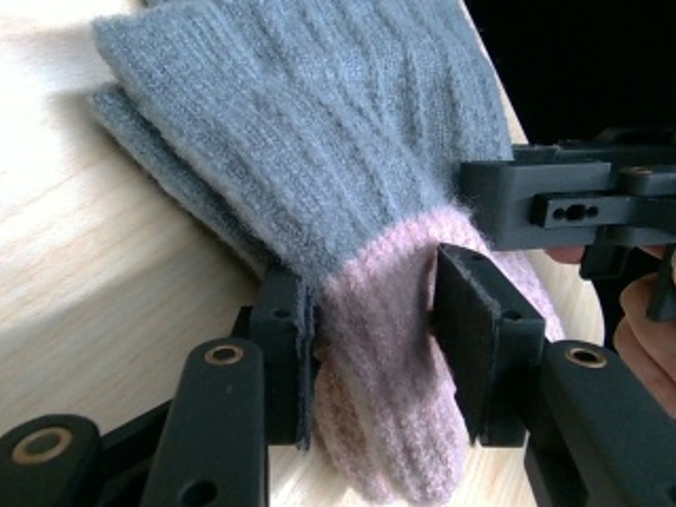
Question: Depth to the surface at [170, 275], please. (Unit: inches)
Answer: Roughly 3.9 inches.

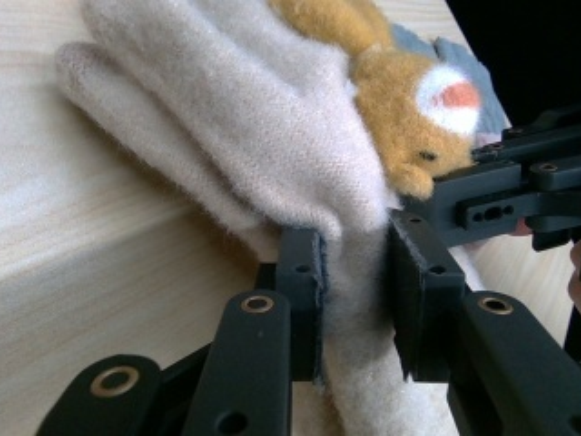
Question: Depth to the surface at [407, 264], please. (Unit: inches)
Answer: Roughly 3.1 inches.

